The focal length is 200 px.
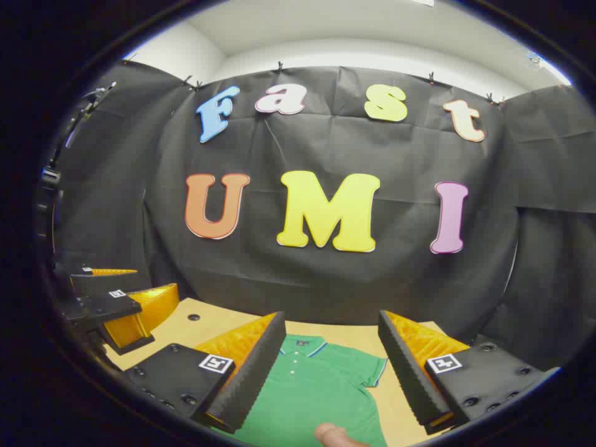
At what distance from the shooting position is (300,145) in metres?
0.761

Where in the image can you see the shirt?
[317, 391]

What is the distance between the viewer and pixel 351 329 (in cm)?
64.6

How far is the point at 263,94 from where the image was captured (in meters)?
0.801

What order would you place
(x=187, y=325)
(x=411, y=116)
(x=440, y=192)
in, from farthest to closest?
(x=411, y=116), (x=440, y=192), (x=187, y=325)

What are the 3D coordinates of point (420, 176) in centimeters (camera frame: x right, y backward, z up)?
(47.5, -66.1, 21.7)

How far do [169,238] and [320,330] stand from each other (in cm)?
78.6

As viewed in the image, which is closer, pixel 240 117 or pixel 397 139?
pixel 397 139

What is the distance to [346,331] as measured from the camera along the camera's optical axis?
64.0 centimetres

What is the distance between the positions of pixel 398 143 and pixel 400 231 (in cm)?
43.1

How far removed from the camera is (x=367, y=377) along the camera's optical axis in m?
0.364

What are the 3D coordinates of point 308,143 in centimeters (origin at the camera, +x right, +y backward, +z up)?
(3.1, -75.8, 37.3)

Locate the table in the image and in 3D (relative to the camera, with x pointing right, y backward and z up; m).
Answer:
(205,326), at (-0.362, -0.592, -0.419)

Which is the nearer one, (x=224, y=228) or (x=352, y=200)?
(x=352, y=200)

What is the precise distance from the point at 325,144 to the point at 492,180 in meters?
0.810

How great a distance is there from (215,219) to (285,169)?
14.28 inches

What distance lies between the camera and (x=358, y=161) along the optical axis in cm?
71.7

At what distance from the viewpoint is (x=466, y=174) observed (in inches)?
24.08

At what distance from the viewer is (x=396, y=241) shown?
648mm
